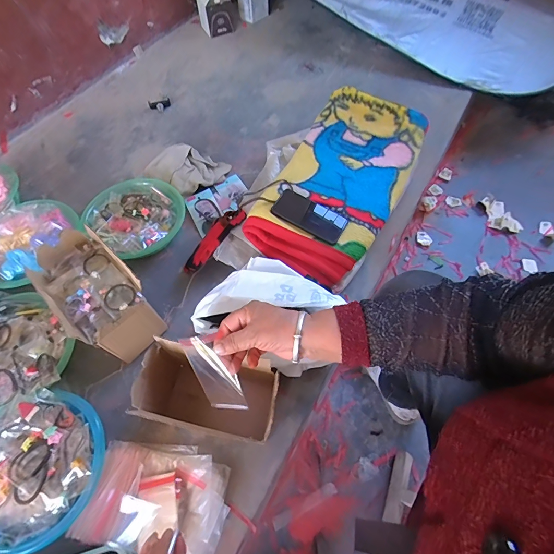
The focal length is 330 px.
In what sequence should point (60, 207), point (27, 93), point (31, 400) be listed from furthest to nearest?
point (27, 93) > point (60, 207) > point (31, 400)

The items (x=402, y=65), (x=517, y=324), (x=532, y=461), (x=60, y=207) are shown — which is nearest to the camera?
(x=532, y=461)

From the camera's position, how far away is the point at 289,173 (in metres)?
0.84

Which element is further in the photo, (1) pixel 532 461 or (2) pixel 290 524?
(2) pixel 290 524

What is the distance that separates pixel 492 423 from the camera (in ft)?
0.86

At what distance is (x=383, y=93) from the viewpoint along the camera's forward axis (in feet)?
4.16

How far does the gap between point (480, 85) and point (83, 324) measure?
141.3cm

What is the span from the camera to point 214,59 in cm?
133.6

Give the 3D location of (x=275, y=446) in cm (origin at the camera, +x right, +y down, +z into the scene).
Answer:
(-0.2, 30.8, 60.2)

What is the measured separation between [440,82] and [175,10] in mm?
1133

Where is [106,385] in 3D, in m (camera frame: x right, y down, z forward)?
(-0.343, 0.218, 0.666)

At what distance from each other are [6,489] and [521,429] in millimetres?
687

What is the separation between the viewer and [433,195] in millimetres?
1138

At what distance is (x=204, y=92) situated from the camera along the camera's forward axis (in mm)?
1203

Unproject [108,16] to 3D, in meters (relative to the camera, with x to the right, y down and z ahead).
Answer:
(-0.603, -0.935, 1.185)

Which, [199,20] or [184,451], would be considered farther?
[199,20]

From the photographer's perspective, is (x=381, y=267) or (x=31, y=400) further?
(x=381, y=267)

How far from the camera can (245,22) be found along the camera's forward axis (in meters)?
1.51

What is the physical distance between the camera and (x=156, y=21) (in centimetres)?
135.3

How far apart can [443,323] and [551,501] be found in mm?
179

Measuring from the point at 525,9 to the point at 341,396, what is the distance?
168.7 cm

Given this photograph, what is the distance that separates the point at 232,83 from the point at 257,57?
203 mm

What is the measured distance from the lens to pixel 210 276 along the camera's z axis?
2.557 ft
